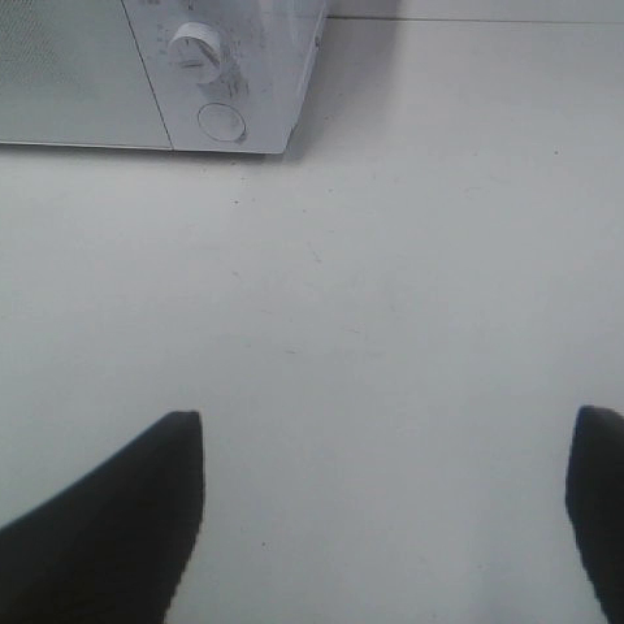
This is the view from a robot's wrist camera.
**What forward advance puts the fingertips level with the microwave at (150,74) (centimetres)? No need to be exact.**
Roughly 41 centimeters.

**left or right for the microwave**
Left.

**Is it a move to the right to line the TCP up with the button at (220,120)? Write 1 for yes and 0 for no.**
0

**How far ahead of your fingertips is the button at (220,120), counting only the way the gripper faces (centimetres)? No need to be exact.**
Around 42 centimeters to go.

